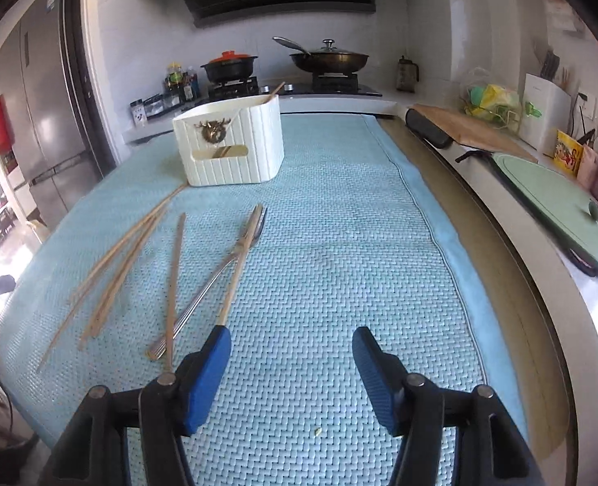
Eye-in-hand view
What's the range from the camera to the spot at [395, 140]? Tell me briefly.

0.544 metres or so.

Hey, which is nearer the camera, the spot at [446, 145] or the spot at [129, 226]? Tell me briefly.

the spot at [129, 226]

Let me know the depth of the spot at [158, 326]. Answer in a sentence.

It's about 0.201 metres away.

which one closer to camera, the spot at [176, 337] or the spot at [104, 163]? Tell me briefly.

The spot at [176, 337], by the look of it.

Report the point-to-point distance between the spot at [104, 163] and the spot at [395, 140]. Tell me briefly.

Roughly 1.066 metres in a straight line.

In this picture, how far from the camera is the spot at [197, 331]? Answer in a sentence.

I'd say 0.198 metres.

